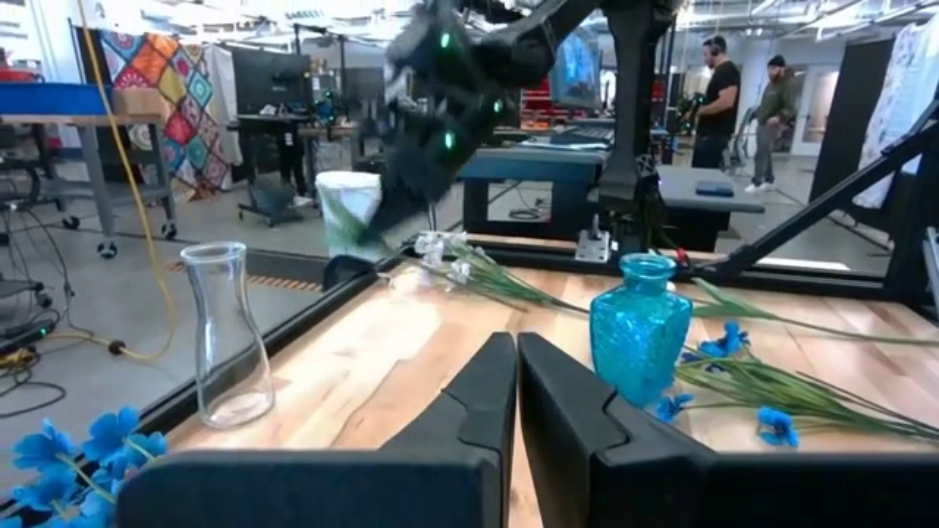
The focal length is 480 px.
Is the turquoise vase neither right of the centre nor in the exact middle of the photo?
[A] no
[B] yes
[A] no
Should the gripper head left in the camera's view if it wants to get sideways closer to the turquoise vase?
[A] yes
[B] no
[B] no
